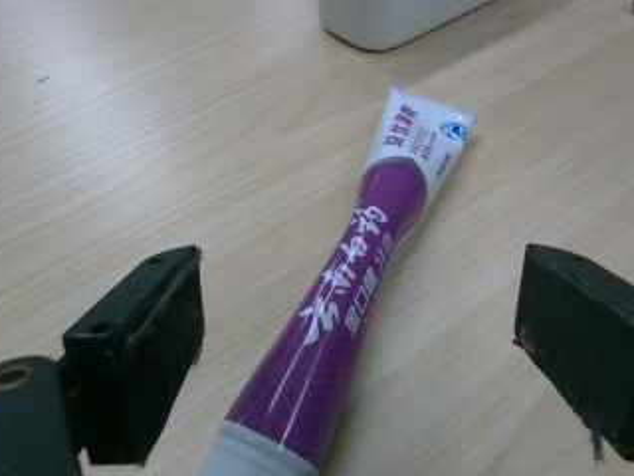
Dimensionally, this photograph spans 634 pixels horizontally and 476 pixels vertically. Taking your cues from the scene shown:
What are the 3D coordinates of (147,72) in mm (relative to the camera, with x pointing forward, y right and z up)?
(278, -109, 106)

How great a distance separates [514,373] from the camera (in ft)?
0.461

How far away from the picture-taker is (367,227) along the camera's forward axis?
0.141m

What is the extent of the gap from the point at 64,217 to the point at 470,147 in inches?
7.74

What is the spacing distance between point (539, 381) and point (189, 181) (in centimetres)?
17.0

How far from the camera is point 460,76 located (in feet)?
0.821

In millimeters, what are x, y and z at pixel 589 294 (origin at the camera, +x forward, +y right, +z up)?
(71, 46, -10)

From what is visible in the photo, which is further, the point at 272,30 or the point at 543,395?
the point at 272,30

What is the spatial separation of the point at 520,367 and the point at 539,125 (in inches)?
5.31

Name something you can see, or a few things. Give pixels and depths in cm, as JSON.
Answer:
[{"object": "toothpaste", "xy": [353, 288], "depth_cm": 12.9}]

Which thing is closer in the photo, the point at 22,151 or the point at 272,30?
the point at 22,151

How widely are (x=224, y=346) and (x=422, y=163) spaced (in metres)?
0.102

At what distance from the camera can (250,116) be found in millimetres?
240

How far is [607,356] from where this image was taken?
67mm

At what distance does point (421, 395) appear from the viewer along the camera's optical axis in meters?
0.139

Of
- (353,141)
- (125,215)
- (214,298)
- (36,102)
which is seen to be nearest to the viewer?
(214,298)

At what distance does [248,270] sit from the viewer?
0.572 ft

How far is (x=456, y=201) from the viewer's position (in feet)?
0.622
